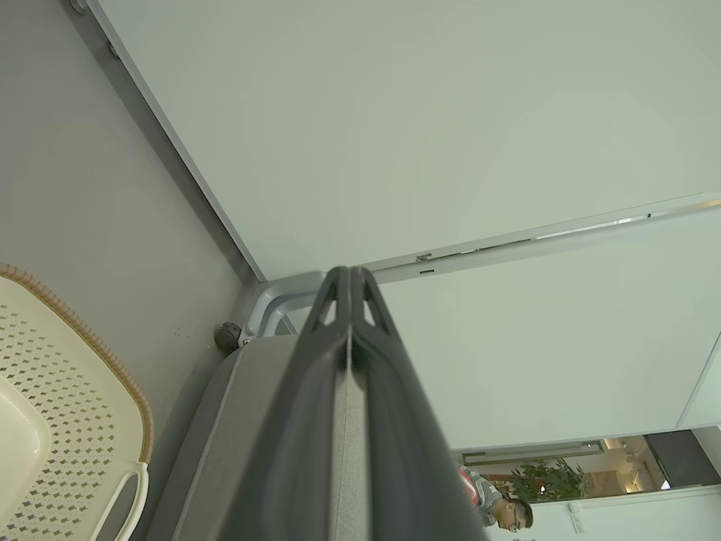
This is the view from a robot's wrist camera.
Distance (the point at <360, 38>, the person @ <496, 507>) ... 2939 mm.
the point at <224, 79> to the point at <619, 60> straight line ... 655 mm.
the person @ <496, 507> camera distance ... 2551 mm.
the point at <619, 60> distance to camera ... 591 mm.
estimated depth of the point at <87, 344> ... 379 mm.
